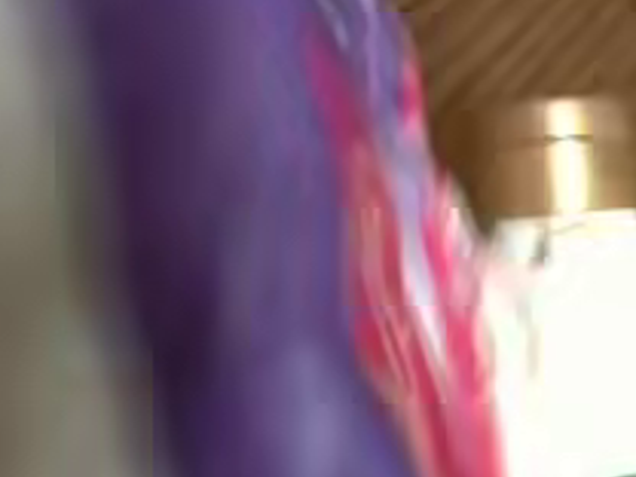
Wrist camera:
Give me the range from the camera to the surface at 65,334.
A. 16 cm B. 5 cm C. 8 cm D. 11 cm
A
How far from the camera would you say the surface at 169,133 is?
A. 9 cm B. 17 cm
B
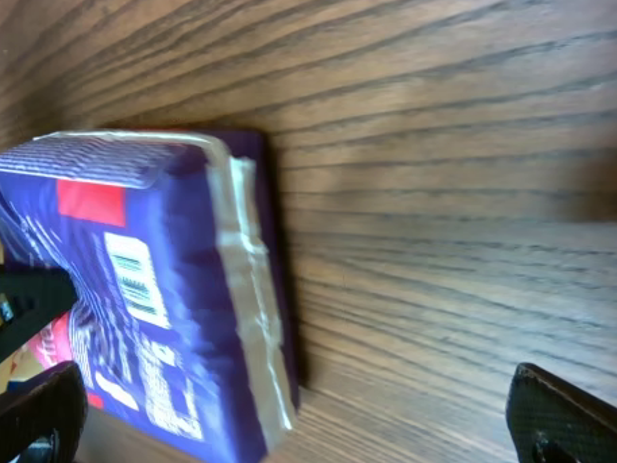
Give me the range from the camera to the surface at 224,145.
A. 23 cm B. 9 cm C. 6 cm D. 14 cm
D
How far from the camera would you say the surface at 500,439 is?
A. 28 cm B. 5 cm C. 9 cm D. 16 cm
D
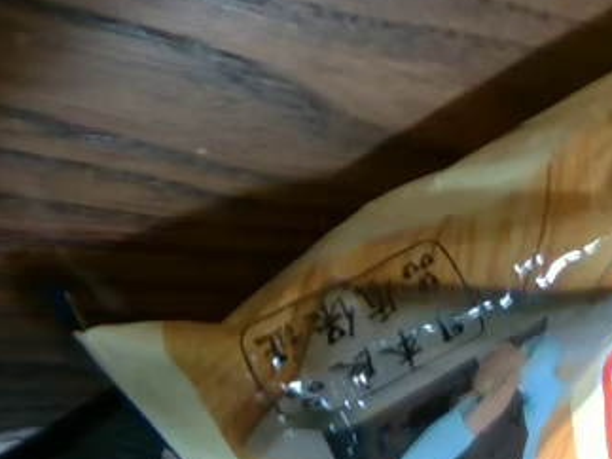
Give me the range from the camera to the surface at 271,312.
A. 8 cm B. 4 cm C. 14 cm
A
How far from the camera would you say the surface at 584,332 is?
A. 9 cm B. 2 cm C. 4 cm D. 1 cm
A
